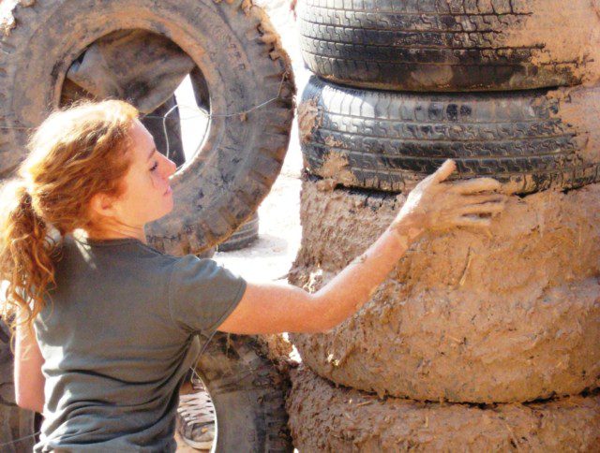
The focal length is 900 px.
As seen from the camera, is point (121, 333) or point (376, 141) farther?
point (376, 141)

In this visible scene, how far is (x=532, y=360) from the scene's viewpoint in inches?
110

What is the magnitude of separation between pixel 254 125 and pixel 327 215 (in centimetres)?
72

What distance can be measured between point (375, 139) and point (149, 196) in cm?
79

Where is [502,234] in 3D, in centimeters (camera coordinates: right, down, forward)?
(62, 2, 273)

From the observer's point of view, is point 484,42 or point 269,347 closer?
point 484,42

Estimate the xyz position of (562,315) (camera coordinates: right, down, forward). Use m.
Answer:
(0.82, 0.28, 2.79)

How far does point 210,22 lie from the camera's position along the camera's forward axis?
3.55 metres

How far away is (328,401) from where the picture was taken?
312 centimetres

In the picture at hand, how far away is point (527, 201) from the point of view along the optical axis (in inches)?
108

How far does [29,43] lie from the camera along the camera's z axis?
3.46 metres

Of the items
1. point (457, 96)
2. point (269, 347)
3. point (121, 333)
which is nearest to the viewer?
point (121, 333)

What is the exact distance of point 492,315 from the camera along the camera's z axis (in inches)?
109

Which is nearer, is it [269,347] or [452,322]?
[452,322]

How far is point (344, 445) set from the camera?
3.00 metres

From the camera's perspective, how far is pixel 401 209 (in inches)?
102

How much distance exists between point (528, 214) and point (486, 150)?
0.82ft

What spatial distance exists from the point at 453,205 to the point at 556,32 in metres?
0.59

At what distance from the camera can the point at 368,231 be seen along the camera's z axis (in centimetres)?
287

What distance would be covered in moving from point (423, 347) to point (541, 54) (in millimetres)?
959

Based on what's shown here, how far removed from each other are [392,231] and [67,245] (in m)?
0.89

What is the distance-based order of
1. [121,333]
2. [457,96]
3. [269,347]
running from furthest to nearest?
1. [269,347]
2. [457,96]
3. [121,333]

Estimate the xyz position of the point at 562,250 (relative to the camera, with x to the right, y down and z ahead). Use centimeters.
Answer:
(82, 7, 280)
